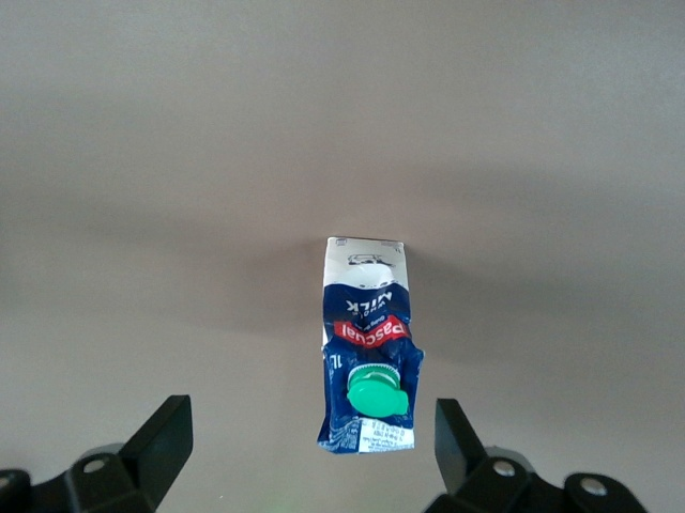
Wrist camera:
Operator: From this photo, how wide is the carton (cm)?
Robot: Edge to edge, the carton spans 5.6 cm.
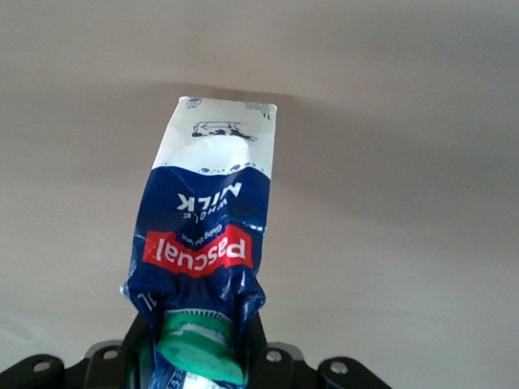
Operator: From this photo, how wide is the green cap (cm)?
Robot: Edge to edge, the green cap spans 2.7 cm.
